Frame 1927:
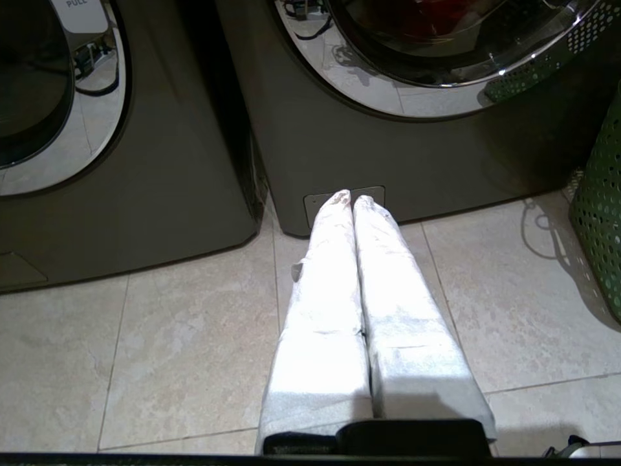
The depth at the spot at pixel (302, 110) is 678 millimeters.
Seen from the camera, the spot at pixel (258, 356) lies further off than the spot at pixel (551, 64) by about 144 millimeters.
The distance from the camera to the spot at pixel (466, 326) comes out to 791 millimeters.
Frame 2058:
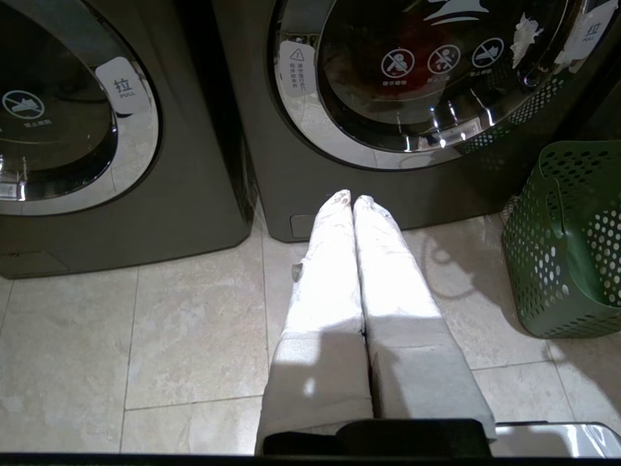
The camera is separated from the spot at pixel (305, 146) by 813 millimeters.
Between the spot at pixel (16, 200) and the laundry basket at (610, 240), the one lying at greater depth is the laundry basket at (610, 240).
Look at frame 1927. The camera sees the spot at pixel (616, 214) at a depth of 708 millimeters.
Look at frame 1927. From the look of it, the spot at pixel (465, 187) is 866 millimeters from the camera.
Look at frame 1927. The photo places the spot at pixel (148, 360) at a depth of 831 millimeters.
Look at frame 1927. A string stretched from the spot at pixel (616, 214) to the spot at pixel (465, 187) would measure 261 millimeters.
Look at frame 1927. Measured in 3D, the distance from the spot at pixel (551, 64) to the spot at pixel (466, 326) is 460 millimeters.
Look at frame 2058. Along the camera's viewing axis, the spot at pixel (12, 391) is 990 millimeters out.
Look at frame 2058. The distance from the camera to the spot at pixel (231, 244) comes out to 1130 millimeters.
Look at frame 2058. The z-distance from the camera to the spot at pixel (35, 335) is 1054 millimeters.
